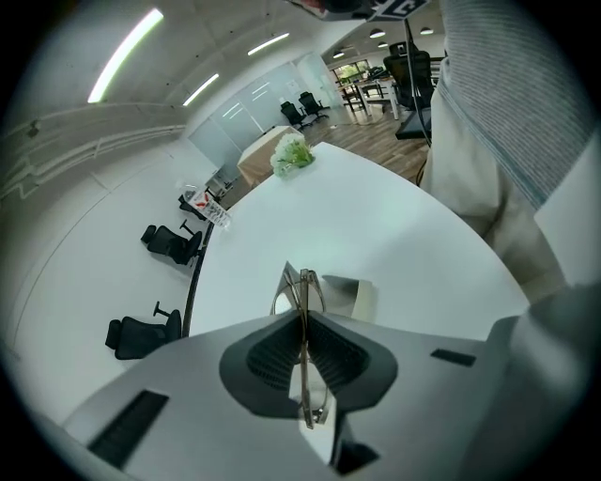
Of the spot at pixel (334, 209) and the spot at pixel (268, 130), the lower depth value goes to the spot at pixel (334, 209).
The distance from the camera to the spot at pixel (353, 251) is 7.7 in.
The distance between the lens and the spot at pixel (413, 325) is 4.4 in.
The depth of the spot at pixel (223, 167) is 169.4 in.
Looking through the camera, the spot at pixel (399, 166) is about 46.3 in away.
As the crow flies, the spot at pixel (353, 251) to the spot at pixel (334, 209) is 3.9 in.
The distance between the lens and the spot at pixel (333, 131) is 98.0 in.
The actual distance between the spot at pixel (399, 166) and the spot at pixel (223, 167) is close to 205.6 in.
